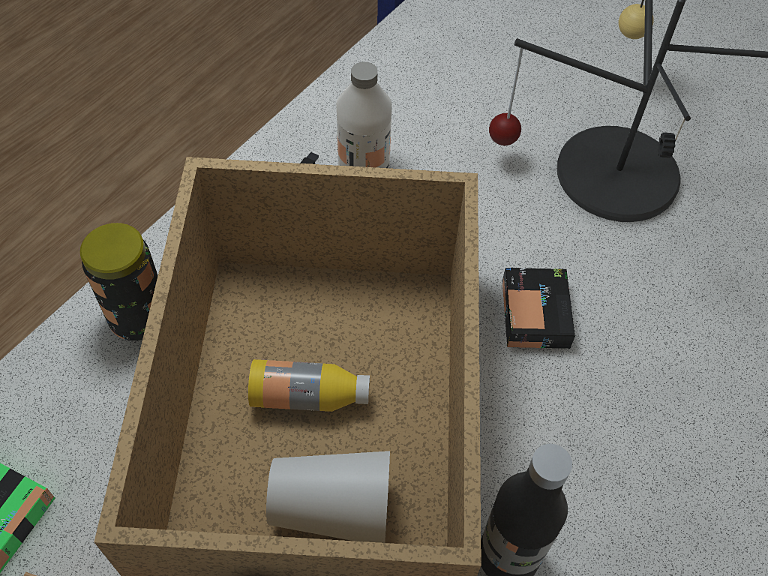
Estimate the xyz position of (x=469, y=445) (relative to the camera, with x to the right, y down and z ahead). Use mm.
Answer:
(71, 131, 729)

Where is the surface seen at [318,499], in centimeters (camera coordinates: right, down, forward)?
(-6.0, 19.2, 79.3)

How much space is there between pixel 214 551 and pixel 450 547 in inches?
7.22

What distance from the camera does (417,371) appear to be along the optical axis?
955 millimetres

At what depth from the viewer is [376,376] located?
95.1 cm

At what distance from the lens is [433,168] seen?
1124 millimetres

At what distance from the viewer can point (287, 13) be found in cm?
220.9

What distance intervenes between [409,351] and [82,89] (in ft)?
4.614

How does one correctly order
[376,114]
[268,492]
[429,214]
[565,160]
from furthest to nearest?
[565,160] → [376,114] → [429,214] → [268,492]

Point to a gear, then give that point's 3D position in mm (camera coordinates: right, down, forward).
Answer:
[666,145], at (280, -142, 866)

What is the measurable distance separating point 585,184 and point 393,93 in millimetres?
294

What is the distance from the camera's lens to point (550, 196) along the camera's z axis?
110.2 centimetres

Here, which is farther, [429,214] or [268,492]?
[429,214]

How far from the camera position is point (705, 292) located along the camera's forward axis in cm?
102.6

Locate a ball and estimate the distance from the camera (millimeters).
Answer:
(505,129), 1057 millimeters

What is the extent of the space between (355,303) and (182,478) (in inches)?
10.73

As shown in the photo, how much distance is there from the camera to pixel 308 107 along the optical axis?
117.9cm

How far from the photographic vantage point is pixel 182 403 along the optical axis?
0.888 meters

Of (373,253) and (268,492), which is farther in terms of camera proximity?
(373,253)
